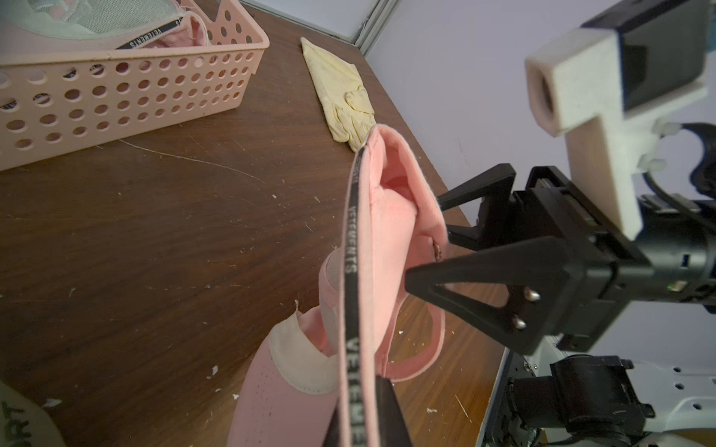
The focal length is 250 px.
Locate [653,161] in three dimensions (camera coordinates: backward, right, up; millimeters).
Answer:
(-108, 127, 33)

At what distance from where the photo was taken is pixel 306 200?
317mm

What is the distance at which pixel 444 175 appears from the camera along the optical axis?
2.083 ft

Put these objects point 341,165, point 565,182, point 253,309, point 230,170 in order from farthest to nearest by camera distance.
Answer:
point 341,165 > point 230,170 > point 253,309 > point 565,182

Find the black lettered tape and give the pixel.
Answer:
(351, 271)

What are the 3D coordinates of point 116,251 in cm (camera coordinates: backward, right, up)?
(-18.4, -17.7, -0.6)

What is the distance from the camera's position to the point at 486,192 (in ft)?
0.56

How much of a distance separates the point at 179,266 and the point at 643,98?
0.28 metres

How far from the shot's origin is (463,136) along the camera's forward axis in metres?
0.59

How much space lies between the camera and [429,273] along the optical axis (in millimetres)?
140

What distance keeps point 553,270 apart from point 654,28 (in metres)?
0.08

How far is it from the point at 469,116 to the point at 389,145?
1.783ft

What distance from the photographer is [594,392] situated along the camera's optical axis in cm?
30.1

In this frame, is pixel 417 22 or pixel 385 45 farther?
pixel 385 45

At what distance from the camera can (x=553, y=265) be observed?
111 mm

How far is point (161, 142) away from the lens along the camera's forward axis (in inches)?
9.30

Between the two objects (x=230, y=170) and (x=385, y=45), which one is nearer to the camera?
(x=230, y=170)

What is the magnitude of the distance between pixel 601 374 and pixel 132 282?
497 mm
